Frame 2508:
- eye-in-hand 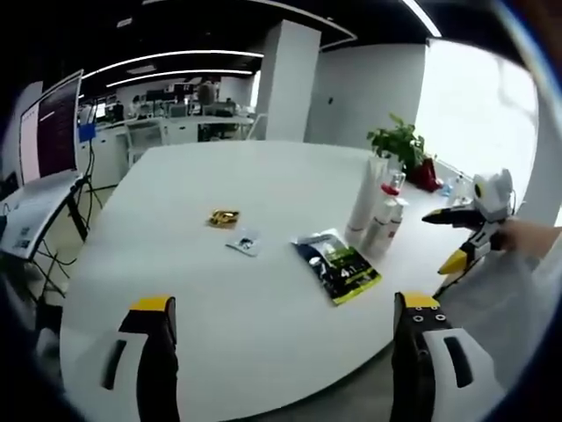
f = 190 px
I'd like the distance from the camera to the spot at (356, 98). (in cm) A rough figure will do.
251

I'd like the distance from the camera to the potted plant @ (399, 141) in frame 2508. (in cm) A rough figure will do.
83

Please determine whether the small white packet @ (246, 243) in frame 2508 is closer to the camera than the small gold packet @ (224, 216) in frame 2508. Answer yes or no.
Yes

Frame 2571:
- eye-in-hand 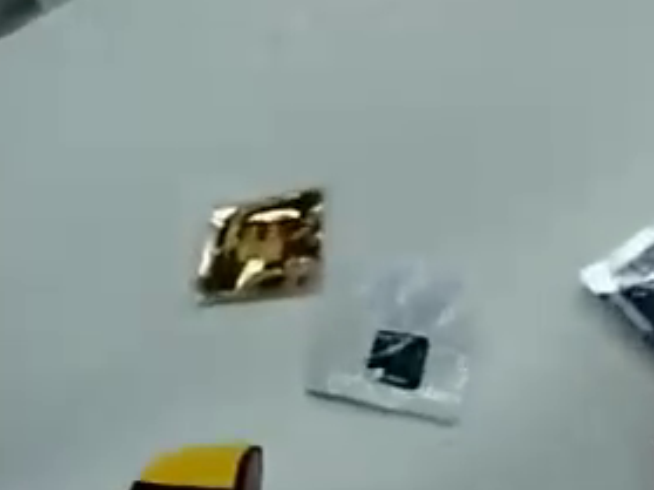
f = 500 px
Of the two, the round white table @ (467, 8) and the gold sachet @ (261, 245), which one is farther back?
round white table

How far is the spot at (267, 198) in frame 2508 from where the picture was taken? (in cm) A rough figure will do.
50

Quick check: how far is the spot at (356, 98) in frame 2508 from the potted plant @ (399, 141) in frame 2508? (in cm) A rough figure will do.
231

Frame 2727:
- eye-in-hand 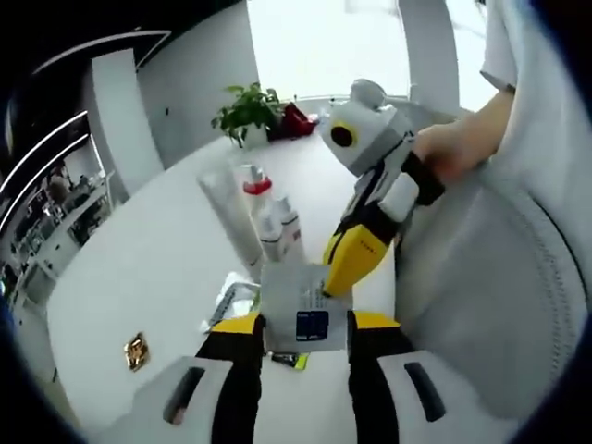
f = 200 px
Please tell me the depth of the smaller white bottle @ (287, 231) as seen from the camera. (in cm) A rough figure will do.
28

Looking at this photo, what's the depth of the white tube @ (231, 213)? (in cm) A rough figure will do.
23

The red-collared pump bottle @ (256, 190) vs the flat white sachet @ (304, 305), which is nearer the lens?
flat white sachet

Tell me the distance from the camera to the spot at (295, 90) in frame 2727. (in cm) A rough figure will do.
196

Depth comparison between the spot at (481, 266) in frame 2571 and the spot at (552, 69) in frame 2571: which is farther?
spot at (552, 69) in frame 2571

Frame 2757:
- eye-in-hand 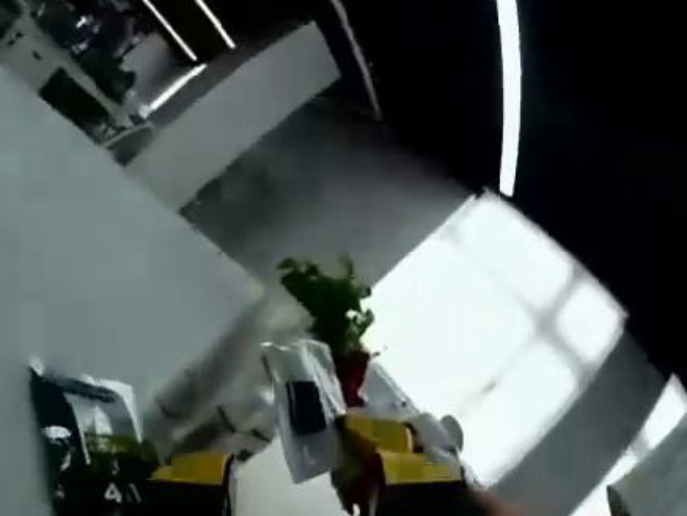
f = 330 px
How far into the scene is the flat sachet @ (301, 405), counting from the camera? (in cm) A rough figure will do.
12

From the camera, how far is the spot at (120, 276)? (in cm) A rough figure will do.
42

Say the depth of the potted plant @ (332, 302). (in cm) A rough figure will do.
102

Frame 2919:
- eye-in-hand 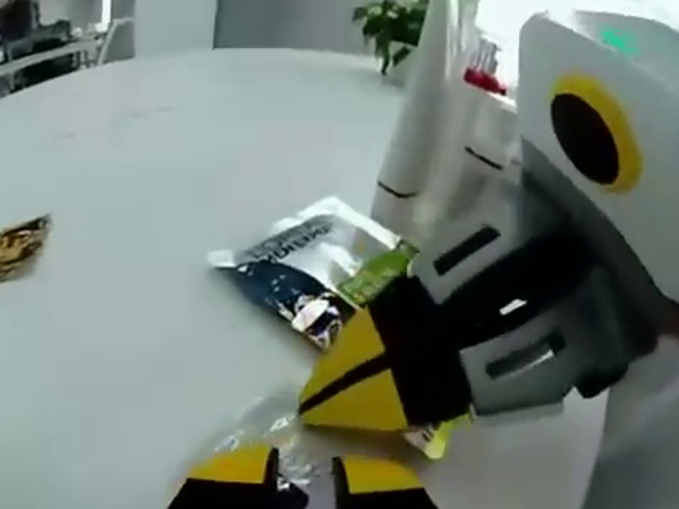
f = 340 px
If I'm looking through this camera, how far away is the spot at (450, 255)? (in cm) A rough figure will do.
12

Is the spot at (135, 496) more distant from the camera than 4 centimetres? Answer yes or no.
Yes

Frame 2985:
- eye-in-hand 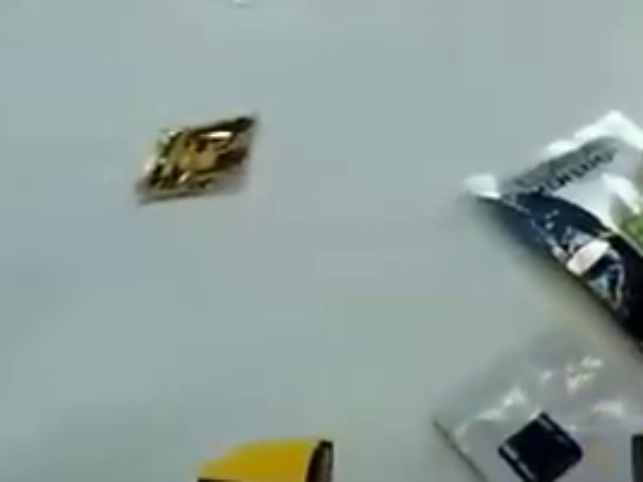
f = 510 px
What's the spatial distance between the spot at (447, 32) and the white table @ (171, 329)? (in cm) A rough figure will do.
29

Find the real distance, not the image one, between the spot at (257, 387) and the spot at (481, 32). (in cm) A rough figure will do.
30

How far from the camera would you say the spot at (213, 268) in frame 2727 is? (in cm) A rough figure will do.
33

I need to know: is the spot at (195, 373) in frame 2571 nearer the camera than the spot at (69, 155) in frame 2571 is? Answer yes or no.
Yes

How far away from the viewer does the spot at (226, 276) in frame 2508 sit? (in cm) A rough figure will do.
27

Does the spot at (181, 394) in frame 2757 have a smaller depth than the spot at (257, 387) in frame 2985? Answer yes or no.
No

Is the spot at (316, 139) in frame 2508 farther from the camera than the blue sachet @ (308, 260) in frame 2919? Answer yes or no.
Yes

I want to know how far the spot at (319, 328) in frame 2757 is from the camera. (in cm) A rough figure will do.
100

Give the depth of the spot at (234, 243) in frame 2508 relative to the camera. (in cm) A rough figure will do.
34

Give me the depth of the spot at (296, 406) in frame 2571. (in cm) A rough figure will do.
19

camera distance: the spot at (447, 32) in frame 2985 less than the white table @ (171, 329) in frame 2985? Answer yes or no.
No

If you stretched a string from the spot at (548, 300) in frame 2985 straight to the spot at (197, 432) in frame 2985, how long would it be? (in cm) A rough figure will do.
15

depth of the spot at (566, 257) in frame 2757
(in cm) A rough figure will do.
235

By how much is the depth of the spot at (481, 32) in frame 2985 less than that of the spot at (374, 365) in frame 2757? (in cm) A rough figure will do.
204

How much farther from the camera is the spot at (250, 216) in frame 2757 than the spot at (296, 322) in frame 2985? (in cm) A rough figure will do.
307

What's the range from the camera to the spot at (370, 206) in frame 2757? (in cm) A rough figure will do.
303

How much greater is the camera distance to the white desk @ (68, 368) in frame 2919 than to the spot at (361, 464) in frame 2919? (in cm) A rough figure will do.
2

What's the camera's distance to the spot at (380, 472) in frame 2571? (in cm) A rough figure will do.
17

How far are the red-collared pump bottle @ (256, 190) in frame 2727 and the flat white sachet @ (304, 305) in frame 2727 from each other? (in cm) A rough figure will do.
20

